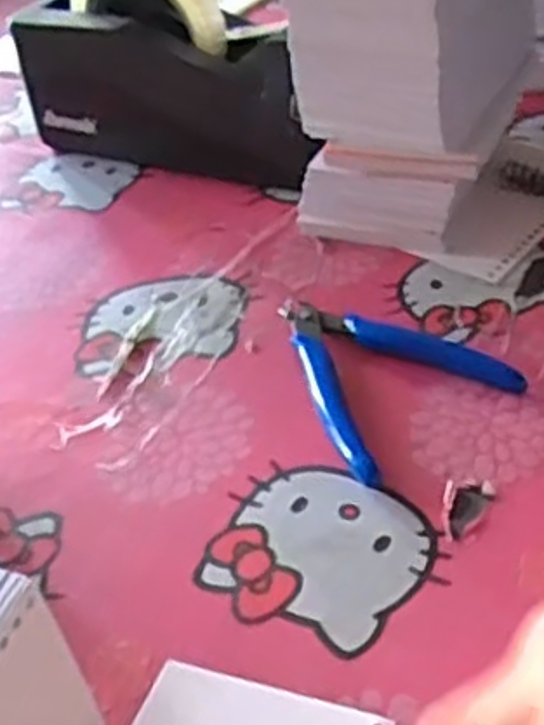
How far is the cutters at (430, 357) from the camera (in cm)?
47.6
